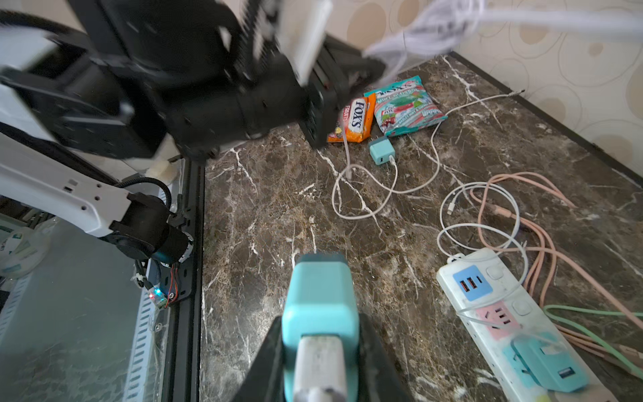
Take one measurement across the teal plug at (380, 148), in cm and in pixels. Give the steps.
True size ≈ 4.9 cm
Edges: (376, 139), (387, 161)
Size in pixels = sqrt((387 - 376)^2 + (161 - 139)^2) = 25 px
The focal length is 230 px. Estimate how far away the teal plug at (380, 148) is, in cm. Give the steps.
Distance = focal length * true size / size in pixels = 230 * 4.9 / 25 = 45.1 cm
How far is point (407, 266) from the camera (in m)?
0.347
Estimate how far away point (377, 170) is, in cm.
45.4
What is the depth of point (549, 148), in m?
0.389
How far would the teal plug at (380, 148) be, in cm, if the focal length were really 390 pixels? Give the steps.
Distance = focal length * true size / size in pixels = 390 * 4.9 / 25 = 76.4 cm
